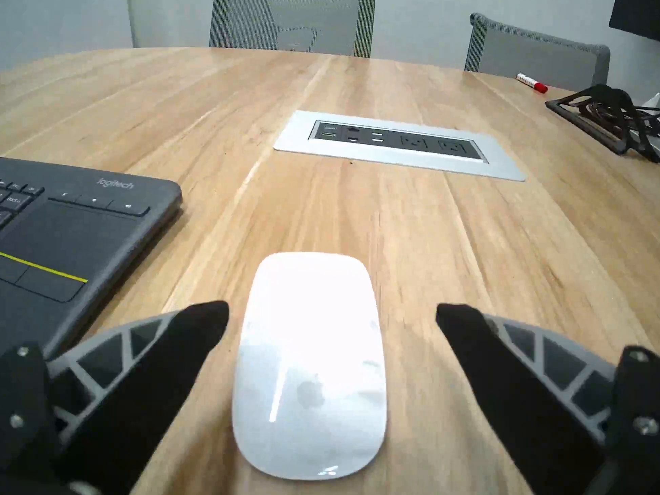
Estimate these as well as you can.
### How wide does the white mouse @ (310, 388) measure? (in inches) Answer in a sentence.
The real width of the white mouse @ (310, 388) is roughly 2.4 inches.

### Not the pixel distance, the real one: how far is the keyboard @ (15, 248) from the white mouse @ (310, 388)? (in inches) Answer in a sentence.
Measured in 3D, the distance from the keyboard @ (15, 248) to the white mouse @ (310, 388) is 7.0 inches.

